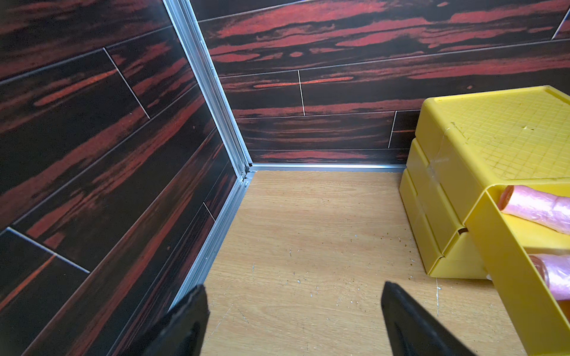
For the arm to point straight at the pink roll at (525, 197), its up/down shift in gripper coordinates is 30 millimetres down.
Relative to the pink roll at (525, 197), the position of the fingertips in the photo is lower.
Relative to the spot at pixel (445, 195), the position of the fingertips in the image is lower.
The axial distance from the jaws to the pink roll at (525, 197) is 132 millimetres.
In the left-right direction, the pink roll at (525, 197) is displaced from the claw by 266 millimetres to the right.
